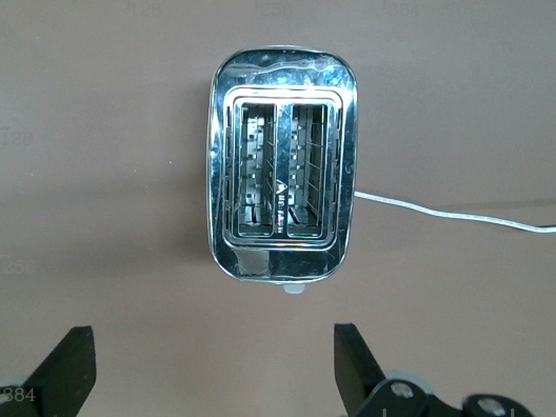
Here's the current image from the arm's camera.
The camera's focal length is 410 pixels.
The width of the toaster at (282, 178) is 15.4 cm.
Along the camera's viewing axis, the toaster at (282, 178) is 42.2 cm out.
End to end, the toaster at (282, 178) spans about 24.5 cm.
